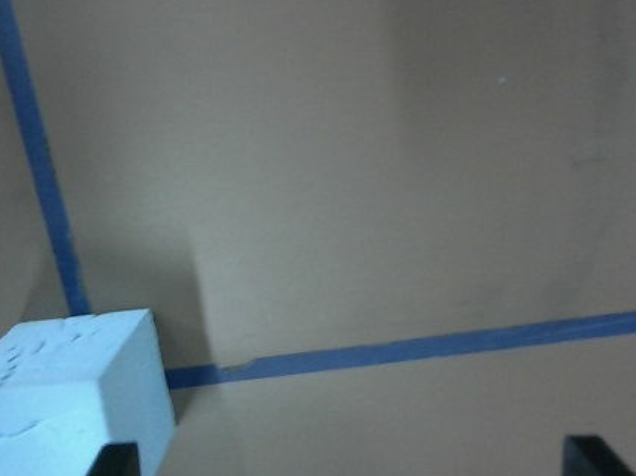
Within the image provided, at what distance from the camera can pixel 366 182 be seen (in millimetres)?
272

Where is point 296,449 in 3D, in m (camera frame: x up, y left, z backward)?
(-0.094, 0.010, -0.313)

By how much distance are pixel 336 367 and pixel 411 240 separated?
6.5cm

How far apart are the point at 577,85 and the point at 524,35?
0.027 metres

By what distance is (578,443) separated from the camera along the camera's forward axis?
142 mm

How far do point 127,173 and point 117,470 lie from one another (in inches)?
6.45

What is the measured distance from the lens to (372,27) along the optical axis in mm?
252

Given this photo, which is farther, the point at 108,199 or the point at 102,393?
the point at 108,199

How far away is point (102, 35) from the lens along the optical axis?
259 millimetres

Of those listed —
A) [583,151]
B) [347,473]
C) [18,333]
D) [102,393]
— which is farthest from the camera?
[347,473]

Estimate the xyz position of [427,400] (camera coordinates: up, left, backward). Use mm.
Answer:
(-69, -47, -301)

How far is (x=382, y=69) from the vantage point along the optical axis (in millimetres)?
257

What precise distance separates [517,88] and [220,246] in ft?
0.430

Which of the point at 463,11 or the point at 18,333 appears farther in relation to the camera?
the point at 18,333

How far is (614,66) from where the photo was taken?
0.827 feet

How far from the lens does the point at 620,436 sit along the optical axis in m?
0.302

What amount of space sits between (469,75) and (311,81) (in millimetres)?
59

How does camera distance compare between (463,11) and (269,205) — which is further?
(269,205)

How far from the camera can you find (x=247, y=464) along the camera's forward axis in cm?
31.8

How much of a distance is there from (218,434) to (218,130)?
13.8 cm

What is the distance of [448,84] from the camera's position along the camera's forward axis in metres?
0.258

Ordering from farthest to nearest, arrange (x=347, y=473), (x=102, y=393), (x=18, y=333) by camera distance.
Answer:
1. (x=347, y=473)
2. (x=18, y=333)
3. (x=102, y=393)

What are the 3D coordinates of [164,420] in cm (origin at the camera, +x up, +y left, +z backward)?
(-7.8, 6.6, -30.0)
